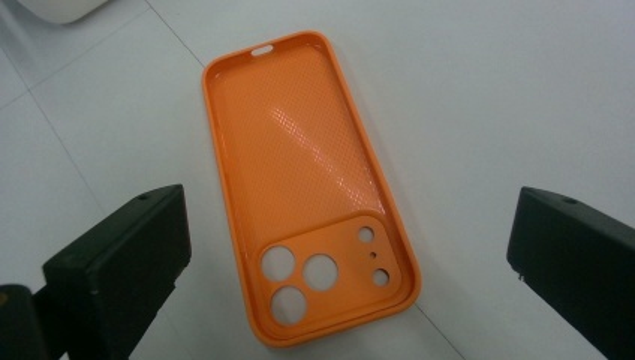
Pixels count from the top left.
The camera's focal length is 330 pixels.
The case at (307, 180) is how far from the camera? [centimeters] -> 16.5
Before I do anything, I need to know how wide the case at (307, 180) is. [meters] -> 0.077
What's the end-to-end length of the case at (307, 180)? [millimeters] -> 159
